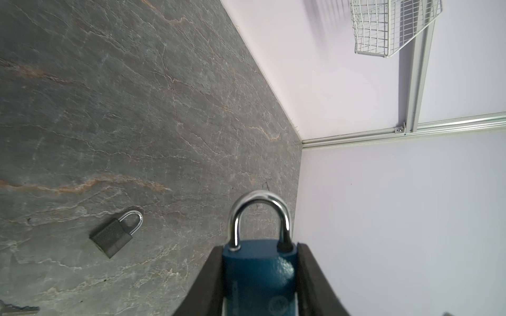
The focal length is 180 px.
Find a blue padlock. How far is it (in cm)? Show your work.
Position in the image: (259, 262)
Endpoints: (222, 253), (296, 253)
Span in pixels = 296 - 222 = 74 px
Physical span ≈ 3.5 cm
Distance from the camera = focal length × physical span / span in pixels = 180 × 3.5 / 74 = 8.5 cm
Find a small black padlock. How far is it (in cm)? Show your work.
Position in the image: (111, 237)
Endpoints: (111, 220), (129, 240)
Span in pixels = √((129 - 111)² + (240 - 220)²) = 27 px
Physical span ≈ 3.1 cm
Distance from the camera = focal length × physical span / span in pixels = 180 × 3.1 / 27 = 20.7 cm
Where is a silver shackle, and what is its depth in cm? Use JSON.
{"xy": [257, 196], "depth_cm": 8.7}
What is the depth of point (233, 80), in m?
0.430
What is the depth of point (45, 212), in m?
0.173
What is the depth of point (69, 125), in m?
0.190
